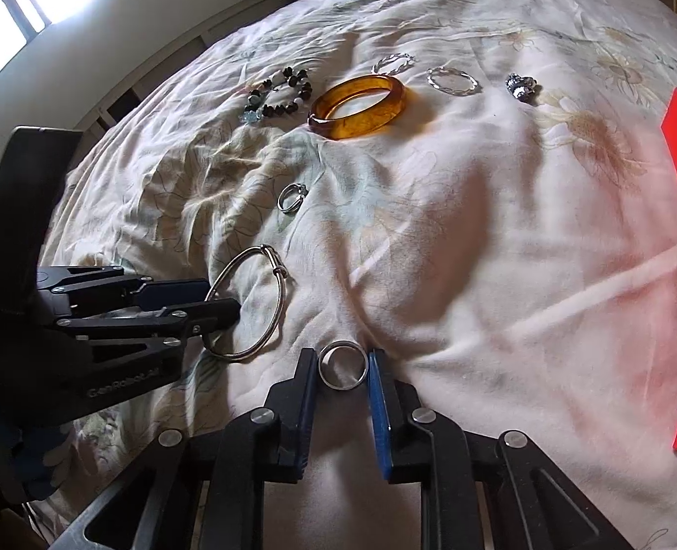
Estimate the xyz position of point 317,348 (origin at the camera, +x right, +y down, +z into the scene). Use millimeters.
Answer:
(-8, 29, 117)

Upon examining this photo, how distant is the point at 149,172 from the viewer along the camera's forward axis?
0.709ft

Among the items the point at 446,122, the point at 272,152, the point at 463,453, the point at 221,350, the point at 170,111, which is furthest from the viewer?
the point at 170,111

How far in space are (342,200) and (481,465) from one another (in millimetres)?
133

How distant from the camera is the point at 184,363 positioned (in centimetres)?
14.2

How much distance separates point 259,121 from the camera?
0.736ft

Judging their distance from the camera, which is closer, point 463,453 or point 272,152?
point 463,453

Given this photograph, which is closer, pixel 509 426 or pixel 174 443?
pixel 174 443

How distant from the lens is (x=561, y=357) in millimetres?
88

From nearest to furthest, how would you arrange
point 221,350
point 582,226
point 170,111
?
1. point 582,226
2. point 221,350
3. point 170,111

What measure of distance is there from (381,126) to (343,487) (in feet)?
0.644

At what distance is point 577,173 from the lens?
115 mm

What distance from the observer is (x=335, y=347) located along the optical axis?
0.375 feet

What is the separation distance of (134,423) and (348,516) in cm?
12.1

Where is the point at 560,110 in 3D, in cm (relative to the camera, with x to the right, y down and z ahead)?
(14.1, -10.6, 13.3)

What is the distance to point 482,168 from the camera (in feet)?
0.440

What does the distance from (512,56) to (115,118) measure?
1.498m

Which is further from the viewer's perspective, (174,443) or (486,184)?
(486,184)

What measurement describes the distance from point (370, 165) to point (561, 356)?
0.431 ft

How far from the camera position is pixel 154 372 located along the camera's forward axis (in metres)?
0.098

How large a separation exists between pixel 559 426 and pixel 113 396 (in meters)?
0.161

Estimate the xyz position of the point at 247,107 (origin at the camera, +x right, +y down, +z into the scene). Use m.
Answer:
(-0.081, -0.150, 0.233)

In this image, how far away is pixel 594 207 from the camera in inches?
4.16
